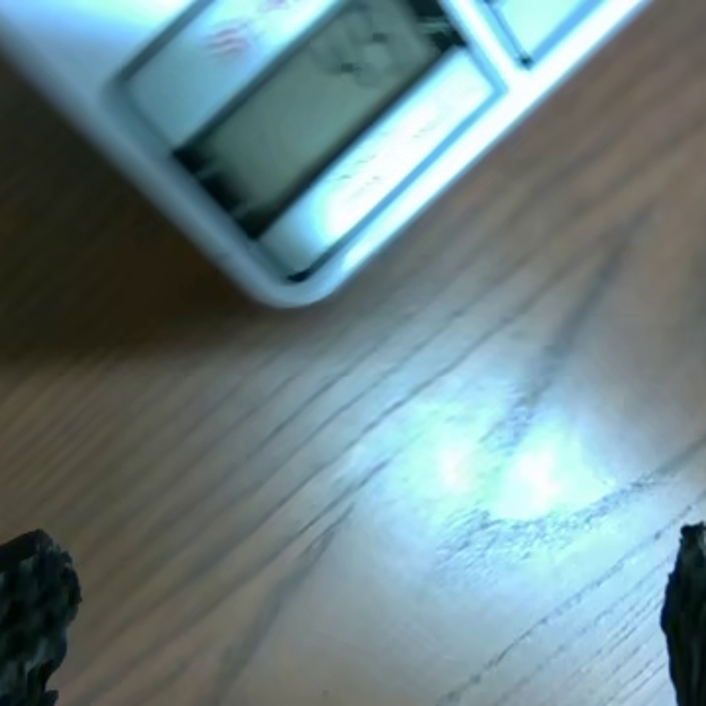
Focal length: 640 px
the depth at the scale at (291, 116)? Tell me briefly.
Answer:
Close to 136 mm.
Do I correct left or right to get aligned with the scale? Tell me briefly.
Answer:
Left for the scale.
